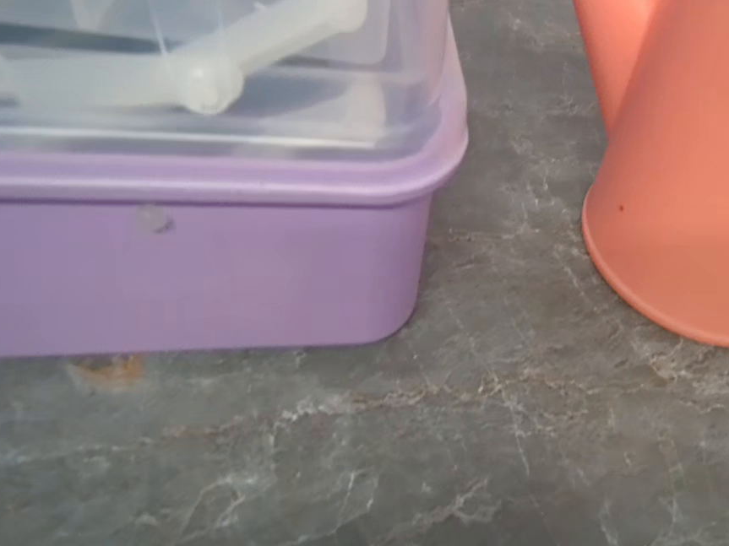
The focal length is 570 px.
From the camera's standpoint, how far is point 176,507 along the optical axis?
159 mm

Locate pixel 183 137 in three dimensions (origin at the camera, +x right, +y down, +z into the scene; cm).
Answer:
(-3.8, -2.8, 13.7)

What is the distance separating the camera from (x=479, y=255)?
8.51 inches

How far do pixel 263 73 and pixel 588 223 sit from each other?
14.2 cm

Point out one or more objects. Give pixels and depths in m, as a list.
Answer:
- purple toolbox (84, 229): 0.147 m

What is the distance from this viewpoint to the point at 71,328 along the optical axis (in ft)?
0.568

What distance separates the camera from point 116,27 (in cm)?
13.0

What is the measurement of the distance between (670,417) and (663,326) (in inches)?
1.37

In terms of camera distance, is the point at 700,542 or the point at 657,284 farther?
the point at 657,284

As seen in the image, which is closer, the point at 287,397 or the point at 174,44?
the point at 174,44

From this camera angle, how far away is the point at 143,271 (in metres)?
0.158

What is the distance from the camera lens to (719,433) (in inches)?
6.53

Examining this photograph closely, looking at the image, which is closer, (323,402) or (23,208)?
(23,208)

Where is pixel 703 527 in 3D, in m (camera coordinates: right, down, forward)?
(0.098, 0.069, 0.148)

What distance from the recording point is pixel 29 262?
15.4cm

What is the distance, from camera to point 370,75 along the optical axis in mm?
133

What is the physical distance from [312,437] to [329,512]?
22 millimetres

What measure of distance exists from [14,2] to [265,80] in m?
0.047
